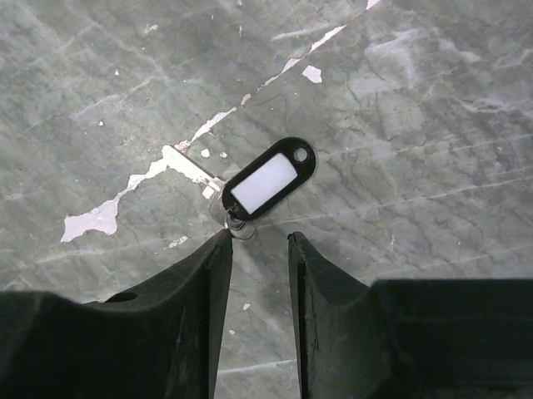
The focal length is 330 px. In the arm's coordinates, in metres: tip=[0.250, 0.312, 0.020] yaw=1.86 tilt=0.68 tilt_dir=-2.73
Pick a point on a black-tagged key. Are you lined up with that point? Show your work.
Black-tagged key: pixel (266, 181)
Where the gripper would land if lowered vertically: (268, 227)
Gap right in the image ≈ -0.001 m
Gap up in the image ≈ 0.023 m
Image right, in the arm's axes = (cos(yaw), sin(yaw)) = (cos(1.86), sin(1.86)) = (-0.285, 0.958)
Image up, in the arm's axes = (-sin(yaw), cos(yaw)) = (-0.958, -0.285)
Move = gap right × image right + gap up × image up = -0.001 × (-0.285, 0.958) + 0.023 × (-0.958, -0.285) = (-0.022, -0.008) m
Goal = tip + move = (0.250, 0.312) + (-0.022, -0.008) = (0.228, 0.304) m
Distance to move = √((-0.022)² + (-0.008)²) = 0.023 m
Lined up (within 0.02 m)? 0.023 ≥ 0.02, so no
